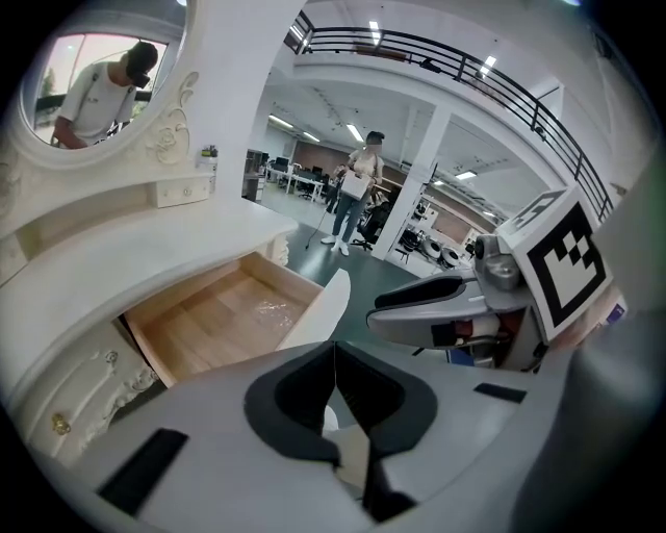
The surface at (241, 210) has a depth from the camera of 427 mm.
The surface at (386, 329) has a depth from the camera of 126 mm.
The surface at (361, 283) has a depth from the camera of 1837 mm.
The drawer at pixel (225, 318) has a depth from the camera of 286 mm.
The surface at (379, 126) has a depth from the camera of 3153 mm.
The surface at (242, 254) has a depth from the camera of 297 mm.
